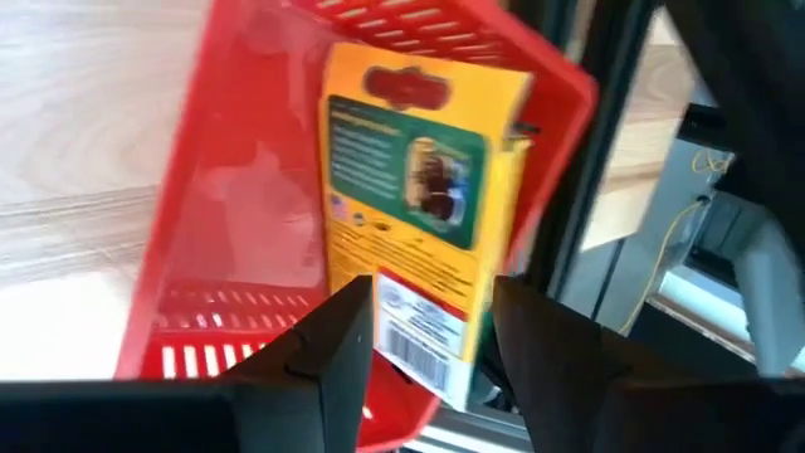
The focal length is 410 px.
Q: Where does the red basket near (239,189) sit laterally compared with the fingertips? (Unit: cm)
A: Left 6.8 cm
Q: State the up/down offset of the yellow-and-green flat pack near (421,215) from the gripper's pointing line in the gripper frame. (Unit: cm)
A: Up 1.3 cm
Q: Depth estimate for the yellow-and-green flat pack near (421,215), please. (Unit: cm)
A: 12.9 cm
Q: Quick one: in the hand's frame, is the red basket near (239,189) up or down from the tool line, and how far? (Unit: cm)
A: Up 1.7 cm
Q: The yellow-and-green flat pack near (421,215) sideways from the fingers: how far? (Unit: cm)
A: Left 0.4 cm
